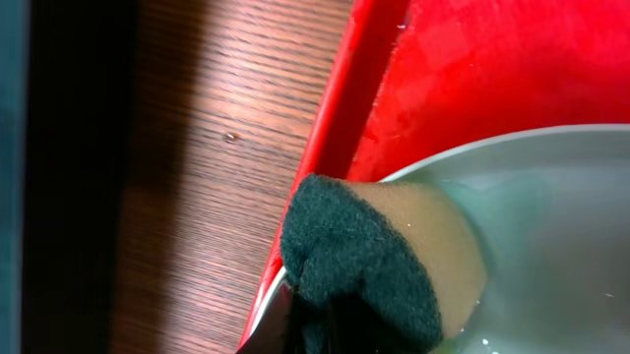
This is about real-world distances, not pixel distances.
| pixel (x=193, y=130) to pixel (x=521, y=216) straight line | 4.6 inches |
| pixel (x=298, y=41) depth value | 4.2 inches |
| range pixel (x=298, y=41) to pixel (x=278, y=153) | 1.5 inches |
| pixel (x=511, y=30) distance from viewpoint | 3.7 inches |
